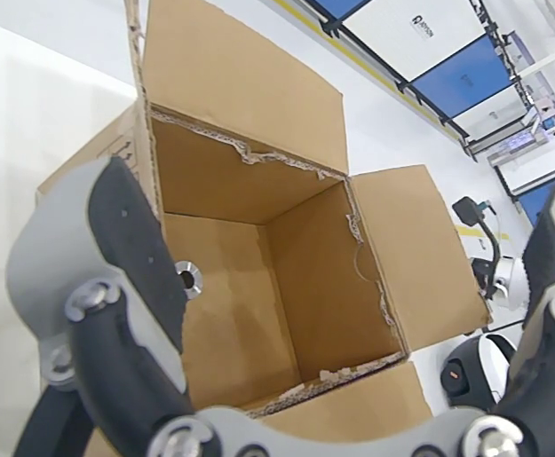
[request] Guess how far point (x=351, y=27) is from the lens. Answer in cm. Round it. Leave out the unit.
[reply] 307
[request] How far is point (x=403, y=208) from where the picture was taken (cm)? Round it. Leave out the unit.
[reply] 53
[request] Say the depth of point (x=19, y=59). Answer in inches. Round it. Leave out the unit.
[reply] 18
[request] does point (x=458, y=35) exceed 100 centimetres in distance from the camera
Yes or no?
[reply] Yes
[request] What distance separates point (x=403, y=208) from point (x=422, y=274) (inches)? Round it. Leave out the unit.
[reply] 3
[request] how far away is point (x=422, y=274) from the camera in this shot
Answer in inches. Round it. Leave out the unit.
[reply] 20
